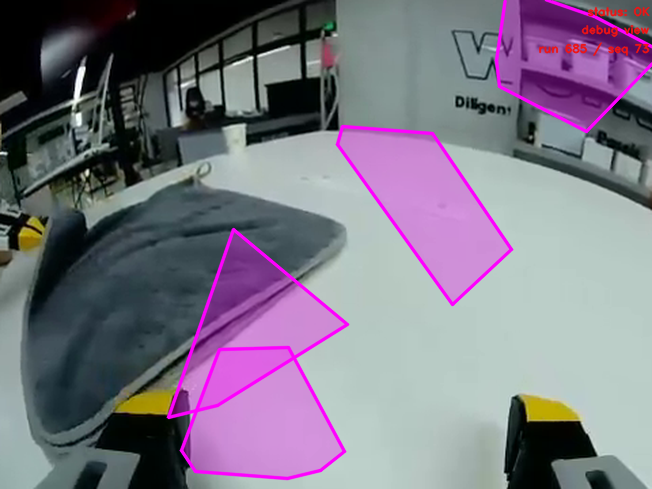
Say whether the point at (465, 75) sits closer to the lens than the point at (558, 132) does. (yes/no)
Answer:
no
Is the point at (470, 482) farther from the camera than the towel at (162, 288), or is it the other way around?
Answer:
the towel at (162, 288)
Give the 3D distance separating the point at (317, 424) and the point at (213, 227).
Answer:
24.4 centimeters
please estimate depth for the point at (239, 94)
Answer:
433.4 centimeters
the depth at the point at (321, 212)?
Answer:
34.1 centimeters
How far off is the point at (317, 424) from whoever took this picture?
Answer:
11.7 centimeters
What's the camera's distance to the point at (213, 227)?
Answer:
30.2 centimeters
